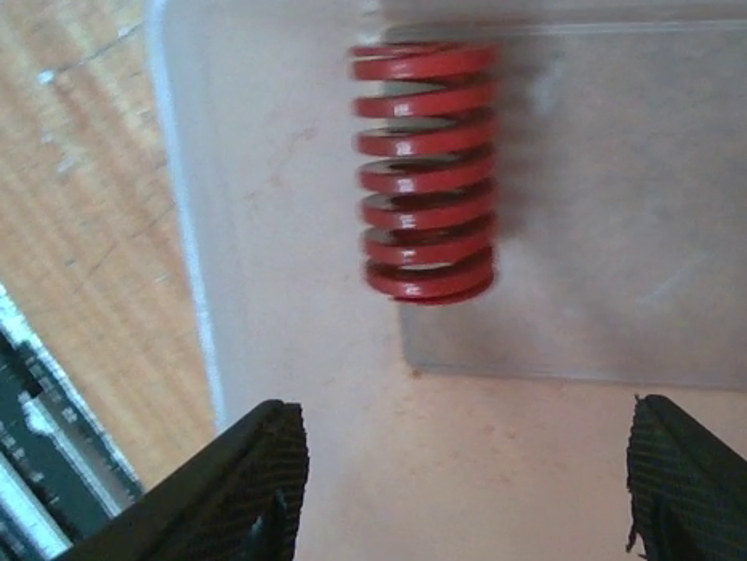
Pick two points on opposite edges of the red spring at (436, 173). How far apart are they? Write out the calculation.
True size ≈ 2.7 cm
Endpoints: (359, 173), (492, 173)
Size in the image = 492 - 359 = 133 px
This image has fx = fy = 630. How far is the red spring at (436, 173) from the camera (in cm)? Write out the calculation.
Distance = focal length · true size / size in the image = 630 · 2.7 / 133 = 12.8 cm
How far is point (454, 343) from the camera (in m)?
0.17
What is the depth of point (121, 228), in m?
0.17
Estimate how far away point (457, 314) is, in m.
0.16
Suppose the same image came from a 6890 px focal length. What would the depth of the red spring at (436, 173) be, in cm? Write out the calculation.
Distance = focal length · true size / size in the image = 6890 · 2.7 / 133 = 139.9 cm
